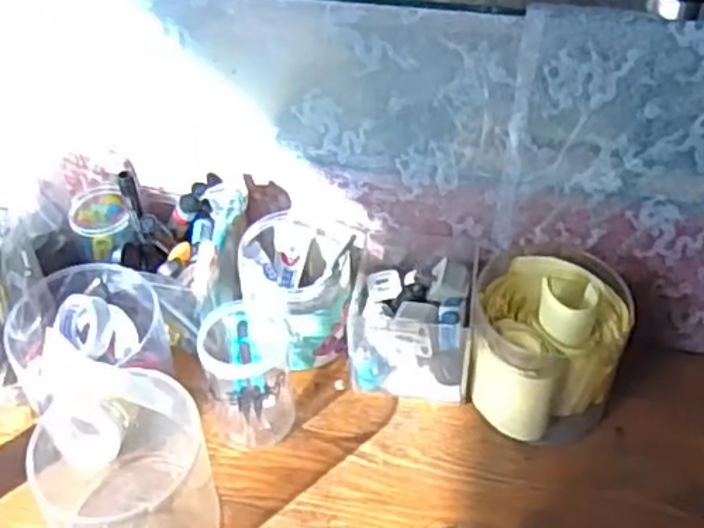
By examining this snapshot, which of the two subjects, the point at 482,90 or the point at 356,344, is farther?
the point at 356,344

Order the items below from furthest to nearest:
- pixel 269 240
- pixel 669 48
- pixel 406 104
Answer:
pixel 269 240, pixel 406 104, pixel 669 48

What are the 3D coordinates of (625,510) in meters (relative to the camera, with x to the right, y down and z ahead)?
(0.217, 0.194, 0.699)

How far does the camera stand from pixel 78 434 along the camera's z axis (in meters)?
0.719

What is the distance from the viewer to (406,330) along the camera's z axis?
0.724m

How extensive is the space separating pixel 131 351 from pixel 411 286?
255 mm

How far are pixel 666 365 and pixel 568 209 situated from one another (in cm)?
18.7

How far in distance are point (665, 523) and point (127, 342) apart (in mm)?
466

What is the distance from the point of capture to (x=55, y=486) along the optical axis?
2.397 feet

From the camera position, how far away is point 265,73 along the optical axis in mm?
709

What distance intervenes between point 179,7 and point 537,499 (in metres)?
0.497

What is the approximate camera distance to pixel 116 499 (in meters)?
0.705

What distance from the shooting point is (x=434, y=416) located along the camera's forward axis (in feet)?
2.506

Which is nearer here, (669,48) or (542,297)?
(669,48)

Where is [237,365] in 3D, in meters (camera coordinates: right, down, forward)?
(-0.095, 0.083, 0.704)

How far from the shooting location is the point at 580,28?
0.621 m

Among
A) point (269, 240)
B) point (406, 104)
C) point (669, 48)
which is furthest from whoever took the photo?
point (269, 240)

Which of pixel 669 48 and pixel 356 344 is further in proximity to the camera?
pixel 356 344

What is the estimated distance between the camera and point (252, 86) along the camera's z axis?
28.31 inches

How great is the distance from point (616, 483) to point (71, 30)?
607mm

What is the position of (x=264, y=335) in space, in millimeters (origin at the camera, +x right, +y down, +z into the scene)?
(-79, 63, 760)

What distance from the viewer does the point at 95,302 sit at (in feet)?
2.370

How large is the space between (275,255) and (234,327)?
0.089m
